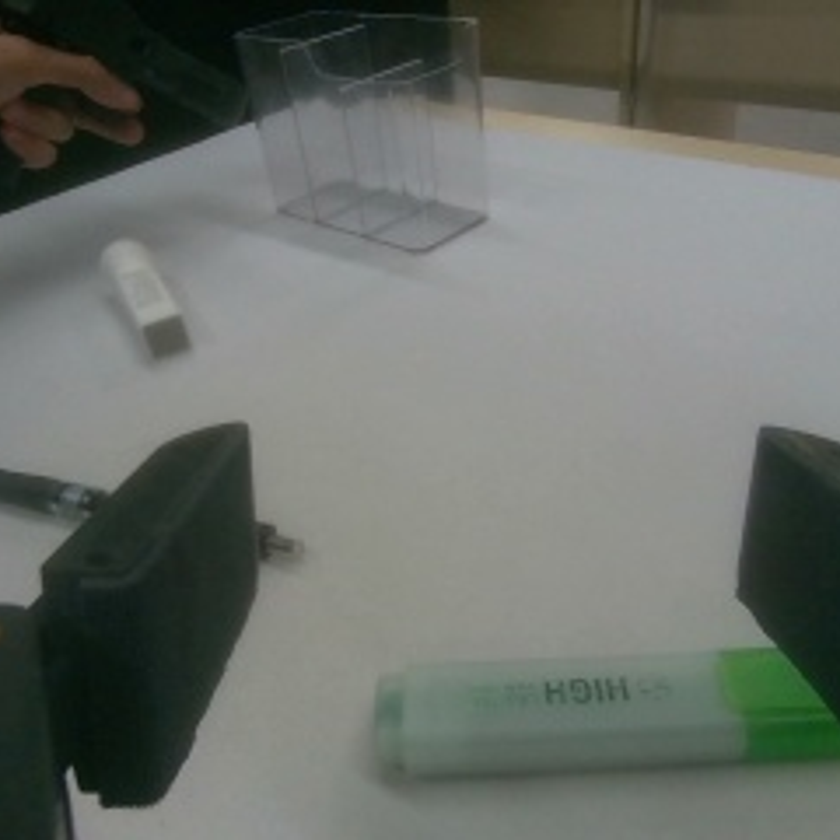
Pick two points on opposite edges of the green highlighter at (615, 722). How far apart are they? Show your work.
Actual span ≈ 2.3 cm
Opposite edges: (613, 658), (618, 767)
Span in the image = √((618 - 613)² + (767 - 658)²) = 109 px
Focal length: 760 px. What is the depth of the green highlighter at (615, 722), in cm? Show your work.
Depth = focal length × actual span / span in the image = 760 × 2.3 / 109 = 16.0 cm
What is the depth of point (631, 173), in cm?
46.0
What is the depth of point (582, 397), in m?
0.286
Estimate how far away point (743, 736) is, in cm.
16.3
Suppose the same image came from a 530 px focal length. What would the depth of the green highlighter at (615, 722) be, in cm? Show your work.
Depth = focal length × actual span / span in the image = 530 × 2.3 / 109 = 11.2 cm
